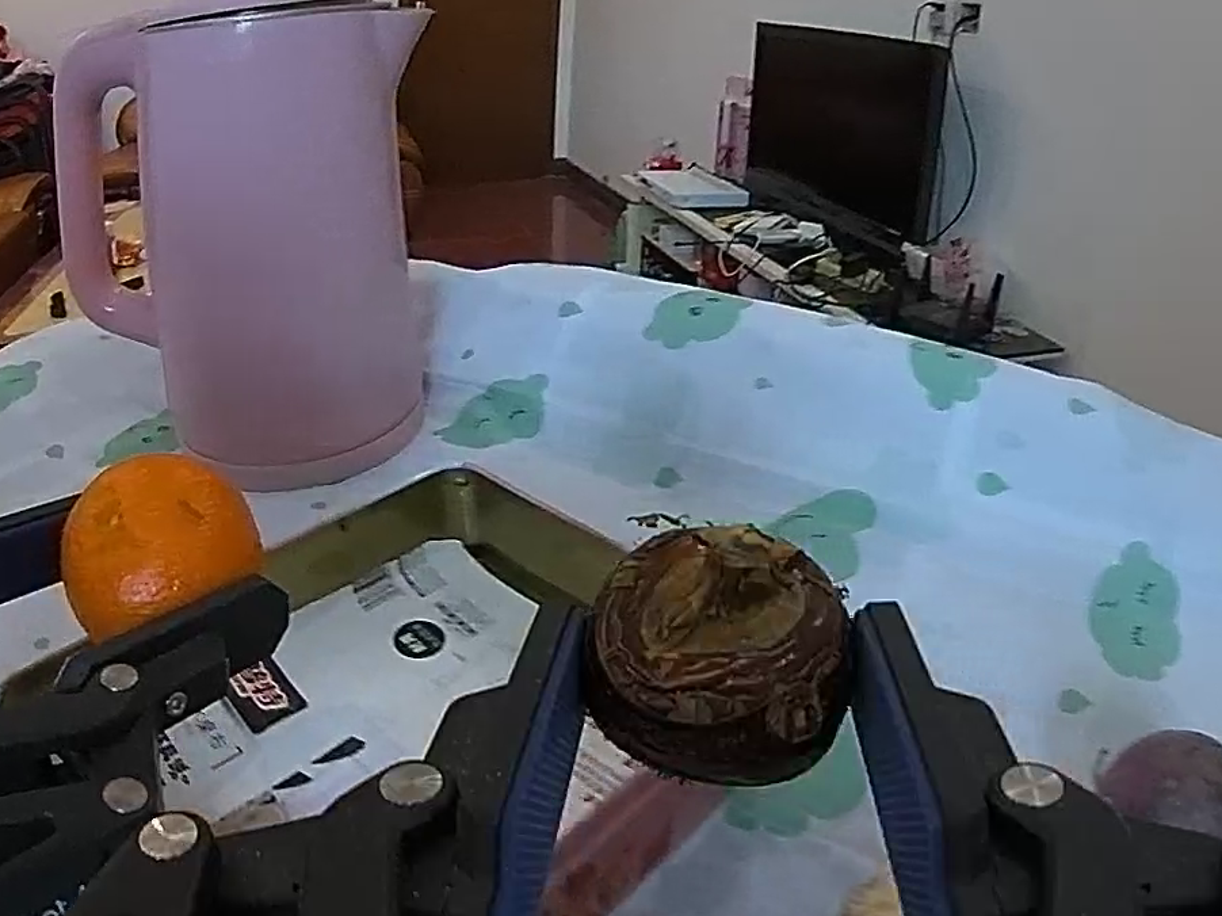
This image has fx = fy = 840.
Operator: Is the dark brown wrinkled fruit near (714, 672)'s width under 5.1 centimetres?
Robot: Yes.
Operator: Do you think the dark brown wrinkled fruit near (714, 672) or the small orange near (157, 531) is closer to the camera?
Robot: The dark brown wrinkled fruit.
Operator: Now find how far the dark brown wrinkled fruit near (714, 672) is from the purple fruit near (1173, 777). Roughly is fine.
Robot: Approx. 17 centimetres.
